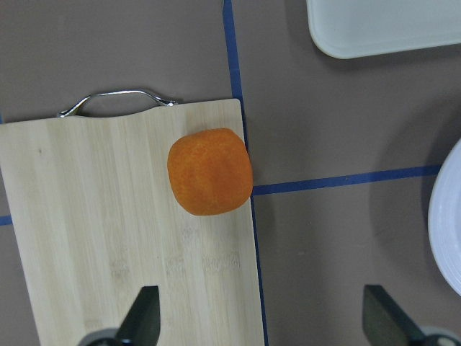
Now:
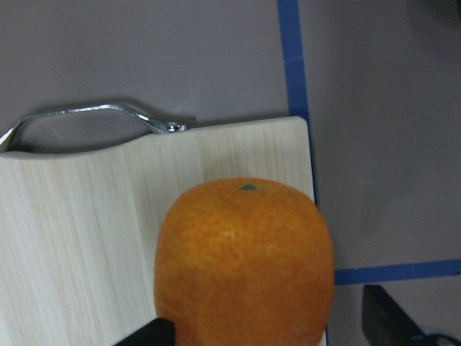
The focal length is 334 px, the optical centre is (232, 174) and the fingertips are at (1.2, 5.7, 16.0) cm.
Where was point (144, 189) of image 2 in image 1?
[154, 136]
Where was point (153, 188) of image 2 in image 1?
[160, 135]
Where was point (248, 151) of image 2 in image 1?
[210, 116]
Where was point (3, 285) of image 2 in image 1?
[66, 194]
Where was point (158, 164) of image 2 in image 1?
[163, 122]
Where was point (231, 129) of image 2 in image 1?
[202, 103]
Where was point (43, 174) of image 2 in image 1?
[98, 127]
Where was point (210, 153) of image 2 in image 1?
[191, 117]
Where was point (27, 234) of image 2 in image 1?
[85, 162]
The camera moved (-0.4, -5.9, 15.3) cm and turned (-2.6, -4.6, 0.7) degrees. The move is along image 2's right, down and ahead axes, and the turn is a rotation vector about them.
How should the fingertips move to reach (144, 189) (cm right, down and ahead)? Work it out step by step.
In image 1: (154, 136)
Lens distortion: small
Without the rotation = (154, 136) rotated by (2.6, 4.6, -0.7) degrees = (181, 122)
Parallax in y = 122 − 189 = -67 px
Pixels from centre = 122 − 174 = -52 px
Depth = (focal length × move down − pixels from centre × move ahead) / parallax = (334 × (-5.9) − (-52) × 15.3) / (-67) = (-1970.6 − (-795.6)) / (-67) = -1175 / (-67) = 17.5 cm
Right of the camera = (x − centre x) × depth / focal length = (144 − 232) × 17.5 / 334 = -4.6 cm
Down from the camera = (y − centre y) × depth / focal length = (189 − 174) × 17.5 / 334 = 0.8 cm
Offset = (right, down, depth) − fingertips = (-4.6, 0.8, 17.5) − (1.2, 5.7, 16.0) = (-5.8, -4.9, 1.5) cm
Between the fingers? no
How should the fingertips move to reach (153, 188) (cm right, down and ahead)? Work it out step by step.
In image 1: (160, 135)
Lens distortion: small
Without the rotation = (160, 135) rotated by (2.6, 4.6, -0.7) degrees = (187, 121)
Parallax in y = 121 − 188 = -67 px
Pixels from centre = 121 − 174 = -53 px
Depth = (focal length × move down − pixels from centre × move ahead) / parallax = (334 × (-5.9) − (-53) × 15.3) / (-67) = (-1970.6 − (-810.9)) / (-67) = -1159.7 / (-67) = 17.3 cm
Right of the camera = (x − centre x) × depth / focal length = (153 − 232) × 17.3 / 334 = -4.1 cm
Down from the camera = (y − centre y) × depth / focal length = (188 − 174) × 17.3 / 334 = 0.7 cm
Offset = (right, down, depth) − fingertips = (-4.1, 0.7, 17.3) − (1.2, 5.7, 16.0) = (-5.3, -5.0, 1.3) cm
Between the fingers? no
